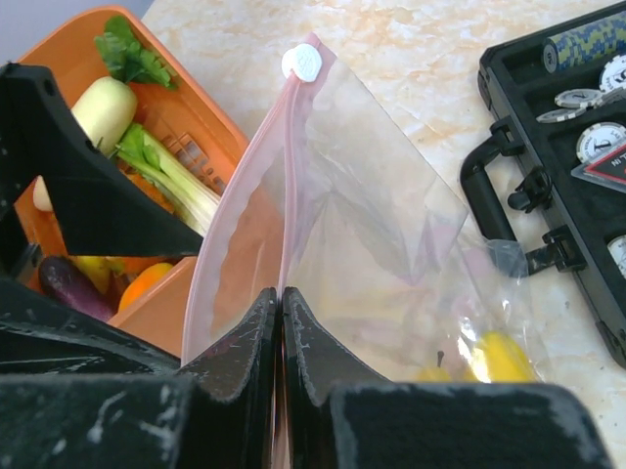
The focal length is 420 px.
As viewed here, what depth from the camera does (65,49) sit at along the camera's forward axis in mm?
489

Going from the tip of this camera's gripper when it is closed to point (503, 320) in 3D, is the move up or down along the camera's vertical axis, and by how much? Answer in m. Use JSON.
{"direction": "down", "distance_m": 0.053}

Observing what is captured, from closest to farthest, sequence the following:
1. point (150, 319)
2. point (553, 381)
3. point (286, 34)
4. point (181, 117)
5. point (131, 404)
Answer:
point (131, 404)
point (150, 319)
point (553, 381)
point (181, 117)
point (286, 34)

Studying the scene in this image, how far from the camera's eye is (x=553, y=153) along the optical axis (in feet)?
1.26

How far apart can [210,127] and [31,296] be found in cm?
41.9

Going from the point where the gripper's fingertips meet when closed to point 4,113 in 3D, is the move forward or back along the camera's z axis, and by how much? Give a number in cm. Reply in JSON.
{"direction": "forward", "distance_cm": 2.9}

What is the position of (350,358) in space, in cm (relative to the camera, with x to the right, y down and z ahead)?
(0.8, 2.5, 8.7)

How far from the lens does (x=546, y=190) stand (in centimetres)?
36.7

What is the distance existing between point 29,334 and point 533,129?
1.367ft

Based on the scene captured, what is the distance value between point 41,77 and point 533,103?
1.373 ft

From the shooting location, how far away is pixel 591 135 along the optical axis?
0.38 meters

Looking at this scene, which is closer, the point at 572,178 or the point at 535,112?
the point at 572,178

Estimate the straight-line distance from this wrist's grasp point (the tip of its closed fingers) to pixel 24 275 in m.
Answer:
0.15

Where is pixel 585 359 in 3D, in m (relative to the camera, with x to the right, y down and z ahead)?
(0.225, 0.104, 0.358)

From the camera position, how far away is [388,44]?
0.56 m

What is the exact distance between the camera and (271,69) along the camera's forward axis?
0.59m

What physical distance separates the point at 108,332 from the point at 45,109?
11.0cm

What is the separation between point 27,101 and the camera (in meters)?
0.18

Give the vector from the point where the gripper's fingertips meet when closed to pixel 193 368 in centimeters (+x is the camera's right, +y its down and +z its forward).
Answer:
(-1.1, 0.4, -6.9)

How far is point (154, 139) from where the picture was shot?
53.7 centimetres

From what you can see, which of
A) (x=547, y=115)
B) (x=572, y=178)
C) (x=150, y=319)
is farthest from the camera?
(x=547, y=115)

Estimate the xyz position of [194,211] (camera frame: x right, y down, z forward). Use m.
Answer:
(-0.130, -0.025, 0.454)

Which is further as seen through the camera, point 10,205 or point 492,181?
point 492,181

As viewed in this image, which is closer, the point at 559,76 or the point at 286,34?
the point at 559,76

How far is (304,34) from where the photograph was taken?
0.61 metres

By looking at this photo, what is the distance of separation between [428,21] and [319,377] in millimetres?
584

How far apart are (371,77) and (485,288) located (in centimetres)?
30.6
